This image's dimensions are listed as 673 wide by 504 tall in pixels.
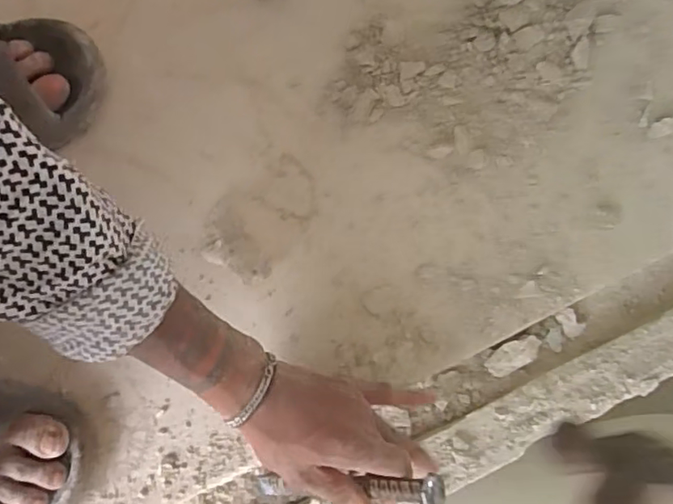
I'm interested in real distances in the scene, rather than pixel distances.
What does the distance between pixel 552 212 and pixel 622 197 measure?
6.4 centimetres

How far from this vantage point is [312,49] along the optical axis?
1.689 feet

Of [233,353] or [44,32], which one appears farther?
[44,32]

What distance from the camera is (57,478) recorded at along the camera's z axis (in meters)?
0.424

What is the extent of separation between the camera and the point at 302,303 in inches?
18.77

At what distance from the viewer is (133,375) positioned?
0.466m

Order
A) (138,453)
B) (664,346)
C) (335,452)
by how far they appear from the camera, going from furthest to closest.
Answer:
(664,346) > (138,453) > (335,452)

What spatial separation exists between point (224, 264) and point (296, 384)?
5.32 inches

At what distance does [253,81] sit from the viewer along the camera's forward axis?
516mm

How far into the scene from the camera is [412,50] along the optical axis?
0.513 meters

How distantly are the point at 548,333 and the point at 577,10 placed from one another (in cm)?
30.4

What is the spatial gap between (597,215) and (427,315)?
0.582 ft

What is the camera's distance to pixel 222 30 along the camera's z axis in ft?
1.722

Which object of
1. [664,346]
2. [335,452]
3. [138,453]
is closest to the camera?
[335,452]

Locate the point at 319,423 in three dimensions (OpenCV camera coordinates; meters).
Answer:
(-0.012, 0.120, 0.380)

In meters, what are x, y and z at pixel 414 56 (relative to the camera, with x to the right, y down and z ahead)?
(0.073, -0.183, 0.511)

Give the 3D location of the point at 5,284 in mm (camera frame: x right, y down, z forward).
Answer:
(-174, 17, 287)

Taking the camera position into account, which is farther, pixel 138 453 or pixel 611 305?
pixel 611 305

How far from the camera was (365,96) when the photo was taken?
1.643 feet

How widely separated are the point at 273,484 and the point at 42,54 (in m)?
0.433

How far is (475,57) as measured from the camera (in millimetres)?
505

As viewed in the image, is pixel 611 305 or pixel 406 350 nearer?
pixel 406 350

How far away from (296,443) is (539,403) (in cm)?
24.4
